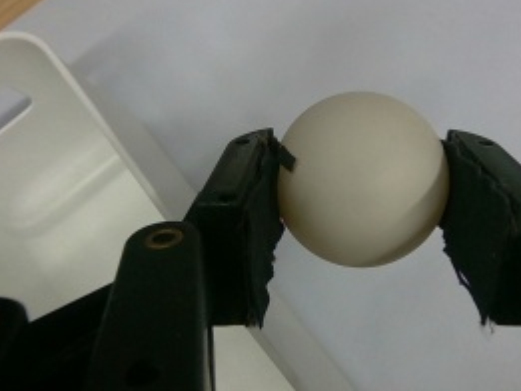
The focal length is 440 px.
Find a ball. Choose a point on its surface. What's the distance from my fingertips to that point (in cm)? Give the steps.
Where the fingertips would meet: at (356, 180), depth ≈ 11.4 cm
Ball: at (364, 186), depth ≈ 9.1 cm
Ahead = object depth - fingertip depth = 9.1 - 11.4 = -2.3 cm
Right of the fingertips ≈ 0.0 cm
Down from the fingertips ≈ 0.0 cm
Distance = √(ahead² + right² + down²) = √((-2.3)² + 0.0² + 0.0²) = 2.3 cm
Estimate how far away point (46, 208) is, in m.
0.24
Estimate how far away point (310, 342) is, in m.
0.22
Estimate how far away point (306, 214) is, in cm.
9.4
